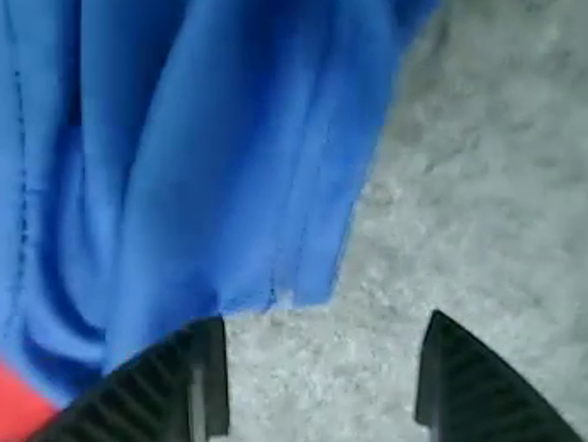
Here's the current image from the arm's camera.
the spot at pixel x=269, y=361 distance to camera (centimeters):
20.4
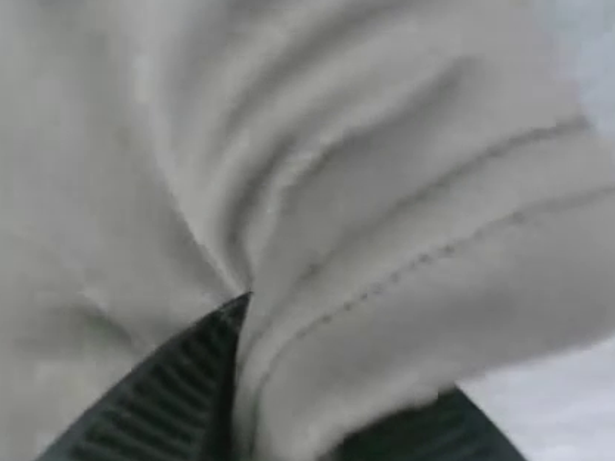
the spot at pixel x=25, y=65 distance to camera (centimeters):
13.4
